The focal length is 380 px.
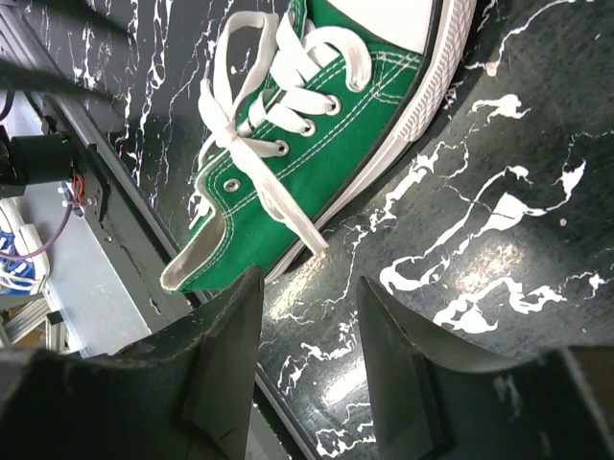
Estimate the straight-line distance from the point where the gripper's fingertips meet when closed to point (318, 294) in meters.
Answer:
0.126

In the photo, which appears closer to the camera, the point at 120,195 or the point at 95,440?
the point at 95,440

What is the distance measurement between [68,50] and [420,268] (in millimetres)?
505

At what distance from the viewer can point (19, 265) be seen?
0.747 meters

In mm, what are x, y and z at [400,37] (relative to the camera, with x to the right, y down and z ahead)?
(37, -80, 152)

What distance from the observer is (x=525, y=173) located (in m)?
0.167

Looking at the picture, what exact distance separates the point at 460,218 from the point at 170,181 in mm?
286

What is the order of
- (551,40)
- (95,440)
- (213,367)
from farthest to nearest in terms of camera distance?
(551,40) → (213,367) → (95,440)

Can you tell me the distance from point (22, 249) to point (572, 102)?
0.883 meters

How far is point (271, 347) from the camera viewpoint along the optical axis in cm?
32.7

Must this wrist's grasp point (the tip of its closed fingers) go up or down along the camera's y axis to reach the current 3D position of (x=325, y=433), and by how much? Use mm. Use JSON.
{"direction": "down", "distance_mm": 144}

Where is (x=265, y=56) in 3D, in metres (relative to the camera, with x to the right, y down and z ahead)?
(-0.023, -0.090, 0.189)

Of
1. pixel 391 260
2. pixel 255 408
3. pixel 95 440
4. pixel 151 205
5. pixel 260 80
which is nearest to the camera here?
pixel 95 440

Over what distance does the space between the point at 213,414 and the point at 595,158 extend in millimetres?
167

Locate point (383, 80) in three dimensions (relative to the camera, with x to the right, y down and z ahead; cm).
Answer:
(3.1, -6.7, 16.3)

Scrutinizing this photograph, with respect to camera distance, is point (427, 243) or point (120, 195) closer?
point (427, 243)

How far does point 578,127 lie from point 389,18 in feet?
0.290

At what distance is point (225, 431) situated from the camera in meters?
0.091

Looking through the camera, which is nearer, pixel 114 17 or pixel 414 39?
pixel 414 39

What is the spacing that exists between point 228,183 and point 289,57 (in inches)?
2.83

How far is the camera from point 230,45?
10.64 inches

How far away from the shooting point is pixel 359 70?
158mm

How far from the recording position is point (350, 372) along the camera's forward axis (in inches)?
10.63

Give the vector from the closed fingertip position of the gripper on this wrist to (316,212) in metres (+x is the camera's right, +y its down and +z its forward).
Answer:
(0.005, -0.032, 0.067)

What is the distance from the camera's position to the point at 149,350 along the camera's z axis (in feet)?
0.246

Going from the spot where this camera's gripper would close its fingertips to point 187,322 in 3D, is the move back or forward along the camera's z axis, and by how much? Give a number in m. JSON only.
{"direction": "back", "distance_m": 0.055}

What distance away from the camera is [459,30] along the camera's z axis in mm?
151
